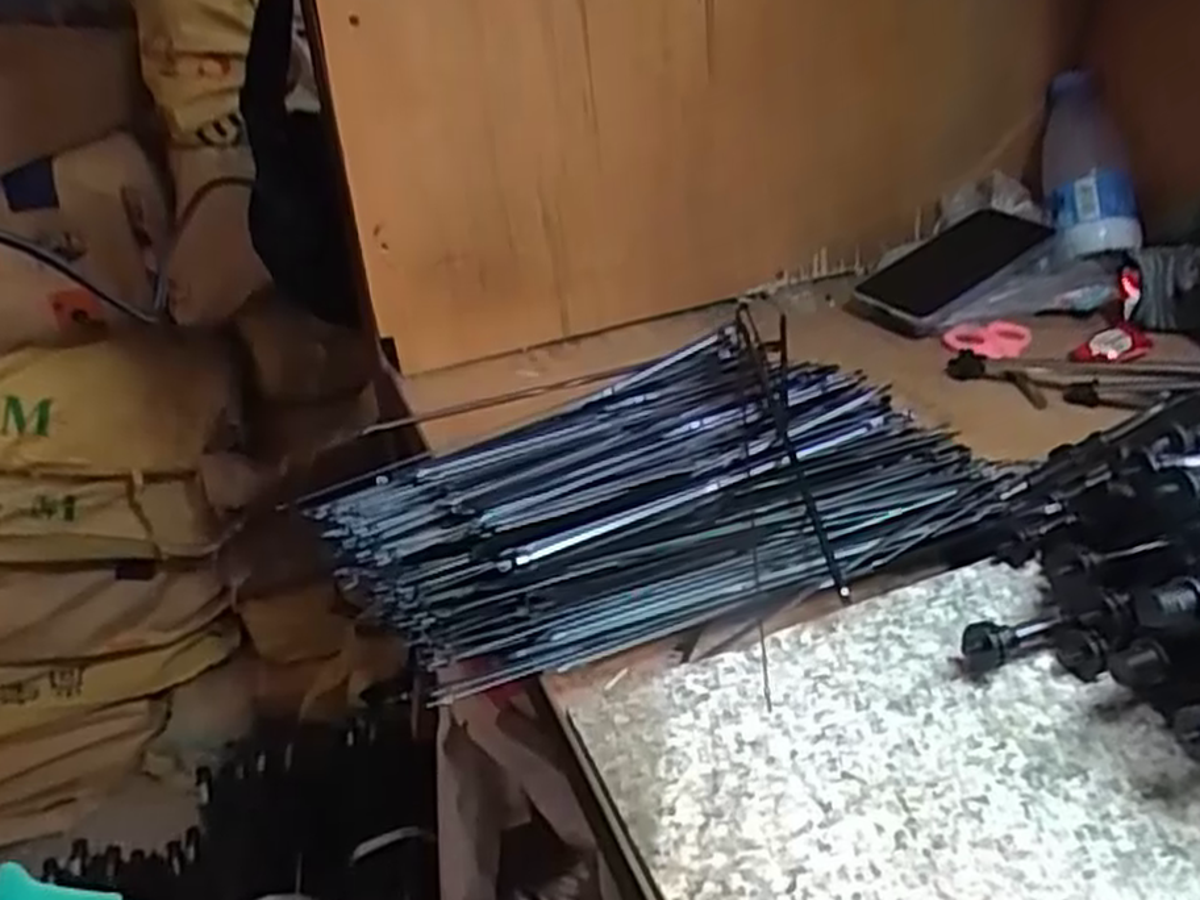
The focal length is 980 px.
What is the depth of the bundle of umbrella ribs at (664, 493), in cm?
50.7
